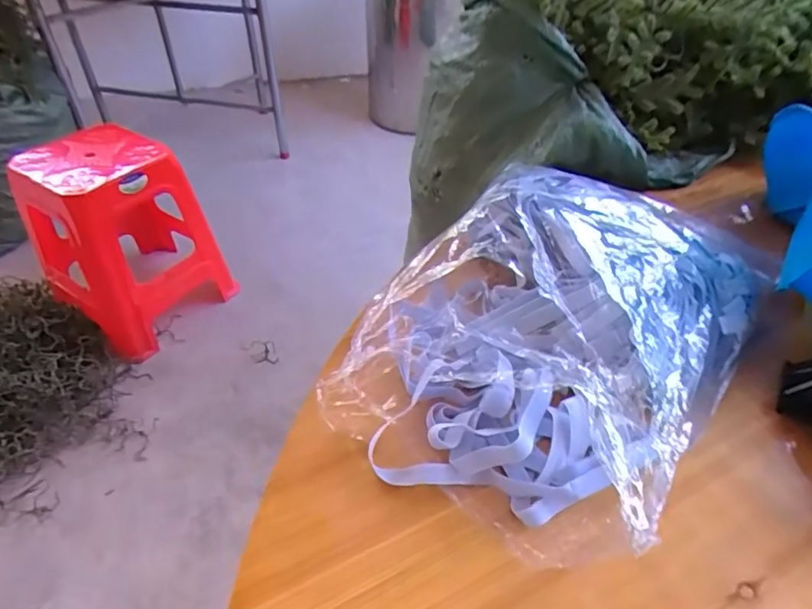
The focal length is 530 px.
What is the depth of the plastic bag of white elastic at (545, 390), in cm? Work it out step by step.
Endpoints: (679, 209), (518, 556)
Actual size ~ 28.1 cm
Size in the image = sqrt((679 - 518)**2 + (556 - 209)**2) = 383 px
Distance = focal length * actual size / size in the image = 530 * 28.1 / 383 = 38.9 cm
